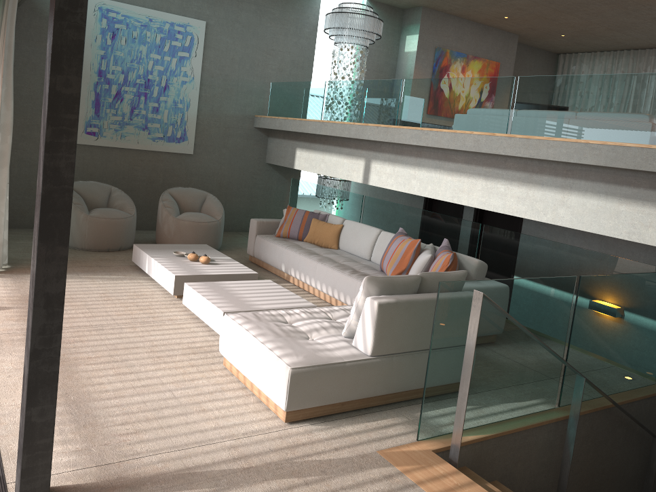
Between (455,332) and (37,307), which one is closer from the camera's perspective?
(37,307)

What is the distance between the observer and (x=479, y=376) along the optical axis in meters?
3.90

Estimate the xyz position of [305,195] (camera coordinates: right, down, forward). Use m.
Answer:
(-0.37, -0.84, 9.98)

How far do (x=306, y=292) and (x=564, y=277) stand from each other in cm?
321

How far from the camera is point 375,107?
294 inches

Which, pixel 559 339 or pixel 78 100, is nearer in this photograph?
pixel 78 100

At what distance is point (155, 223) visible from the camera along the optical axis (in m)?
9.27

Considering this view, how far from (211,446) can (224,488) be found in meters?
0.39

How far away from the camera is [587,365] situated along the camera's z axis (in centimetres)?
456

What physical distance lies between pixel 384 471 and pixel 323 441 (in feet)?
1.36

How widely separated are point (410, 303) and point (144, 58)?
6.43 m

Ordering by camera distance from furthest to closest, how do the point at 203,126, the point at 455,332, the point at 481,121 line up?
1. the point at 203,126
2. the point at 481,121
3. the point at 455,332

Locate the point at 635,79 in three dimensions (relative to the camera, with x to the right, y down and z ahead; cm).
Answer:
(246, -133, 471)

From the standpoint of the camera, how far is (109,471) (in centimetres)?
300

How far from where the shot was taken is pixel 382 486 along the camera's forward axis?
10.4ft

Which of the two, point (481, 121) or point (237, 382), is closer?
point (237, 382)

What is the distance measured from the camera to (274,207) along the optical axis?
34.0 ft

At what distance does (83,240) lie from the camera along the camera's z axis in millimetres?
7370

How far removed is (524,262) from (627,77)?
223cm

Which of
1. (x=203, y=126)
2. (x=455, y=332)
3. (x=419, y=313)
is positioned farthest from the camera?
(x=203, y=126)

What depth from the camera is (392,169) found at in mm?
7339

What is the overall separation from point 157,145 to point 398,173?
3910mm

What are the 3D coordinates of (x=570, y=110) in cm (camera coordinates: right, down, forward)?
(213, -119, 520)
